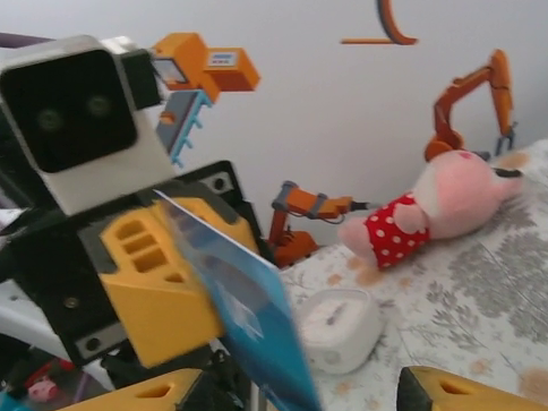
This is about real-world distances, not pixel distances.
### Distance from the spot at pixel (292, 79) to the spot at pixel (522, 274)?
Approx. 38.0cm

### how far between the spot at pixel (96, 332) and the spot at pixel (73, 341)
Approx. 1.0cm

### In this image, is the spot at pixel (292, 79) over 100cm away from the camera? (Y/N)
N

### Of the spot at pixel (522, 274) and the spot at pixel (96, 332), which has the smaller depth?
The spot at pixel (96, 332)

### how far away is the spot at pixel (73, 341) from the camera in this shot
Approx. 19.1cm

### I want the depth gap: how far behind the spot at pixel (510, 347) is the spot at pixel (493, 153)?
Approx. 31.0cm

### How far away from the viewer does the spot at pixel (275, 135) sit?
Approx. 65.3cm

